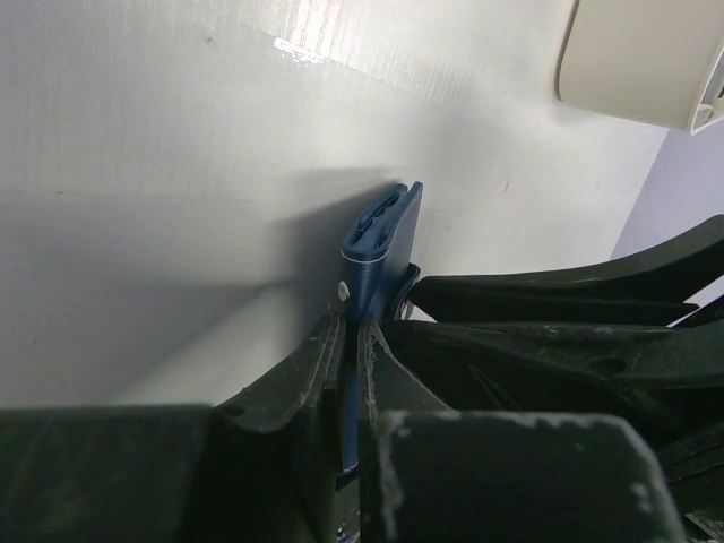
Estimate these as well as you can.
Pixel column 373, row 377 — depth? Reply in plain English. -> Maybe 9.1 cm.
Depth of pixel column 127, row 26 from the viewer? Reply in plain English. -> Looks like 9.7 cm.
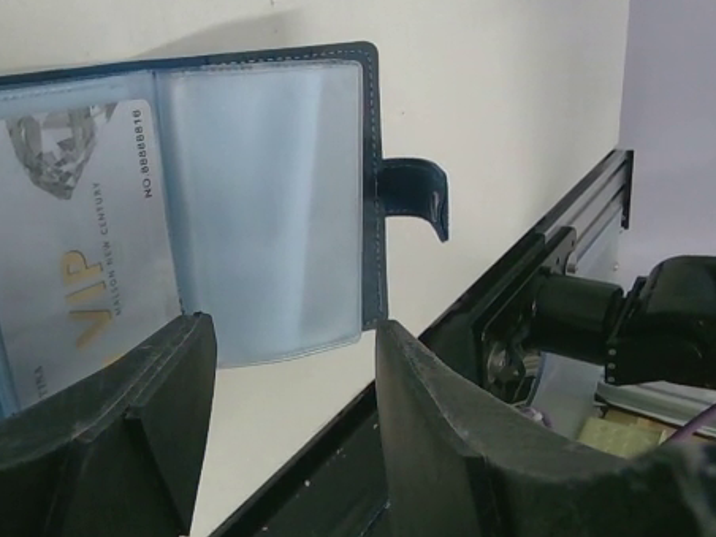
Pixel column 491, row 368 — depth? Reply in plain English. -> Maybe 44.2 cm.
Depth of pixel column 244, row 34 from the viewer? Reply in plain English. -> Looks like 20.6 cm.
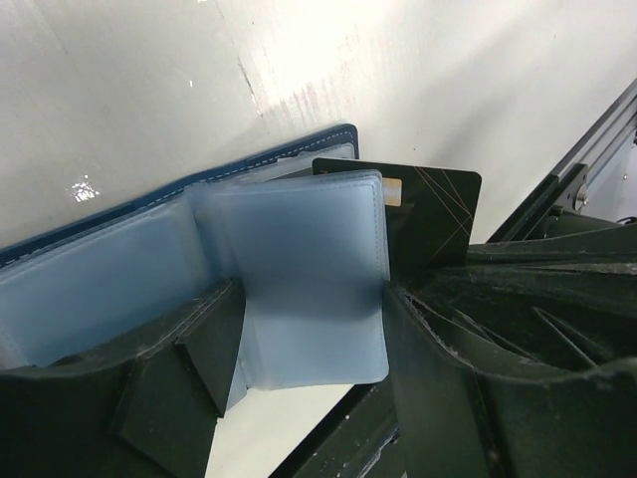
Pixel column 164, row 188 — depth? Reply in plain English. -> Maybe 13.1 cm.
Depth of pixel column 377, row 429 from the viewer? Reply in plain English. -> Looks like 28.5 cm.
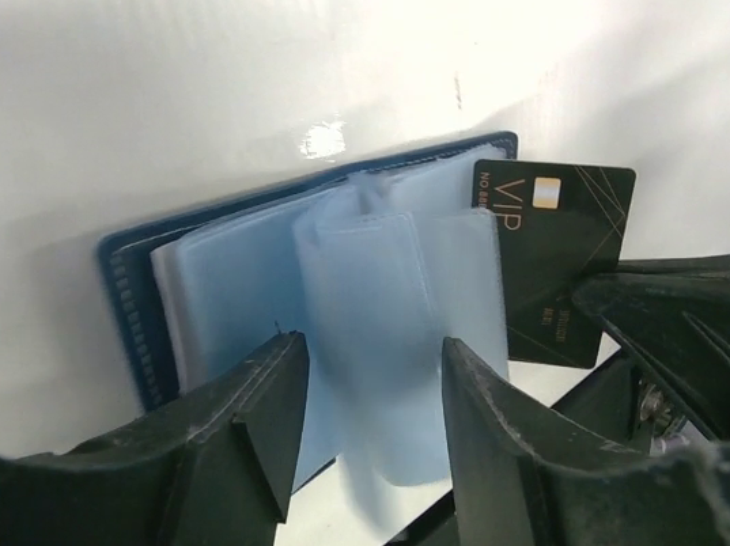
Pixel column 646, row 370 — depth? Reply in plain English. -> Maybe 18.7 cm.
Depth of pixel column 664, row 296 from the viewer? Reply in plain English. -> Looks like 17.5 cm.
